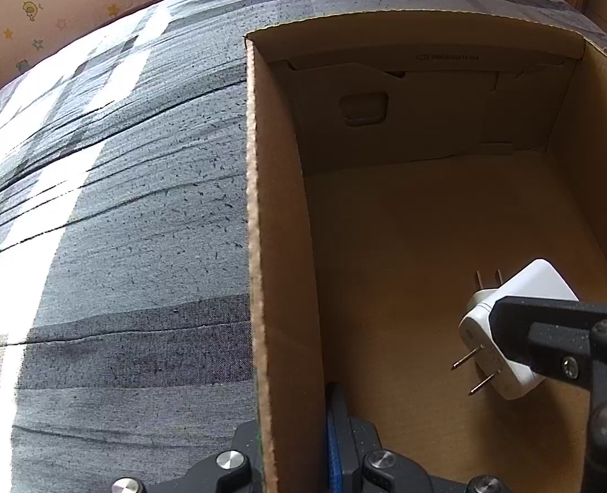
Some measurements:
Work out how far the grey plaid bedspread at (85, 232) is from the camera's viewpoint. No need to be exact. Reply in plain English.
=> Maybe 265 millimeters.
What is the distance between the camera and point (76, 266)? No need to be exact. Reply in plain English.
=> About 245 millimeters.
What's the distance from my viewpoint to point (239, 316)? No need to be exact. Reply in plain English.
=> About 195 millimeters.
